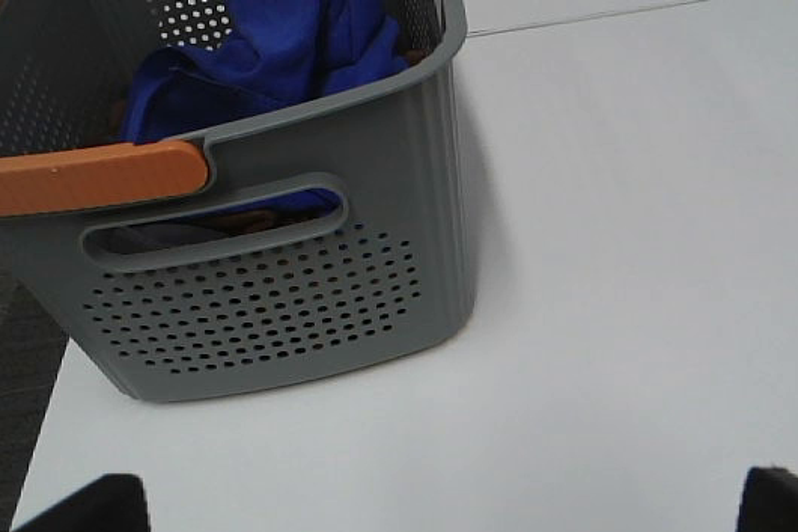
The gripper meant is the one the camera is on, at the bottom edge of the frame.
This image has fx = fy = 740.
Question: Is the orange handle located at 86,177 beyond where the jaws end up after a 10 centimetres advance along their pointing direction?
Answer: yes

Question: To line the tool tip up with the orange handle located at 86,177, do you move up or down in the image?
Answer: up

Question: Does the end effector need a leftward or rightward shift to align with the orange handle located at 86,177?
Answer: left

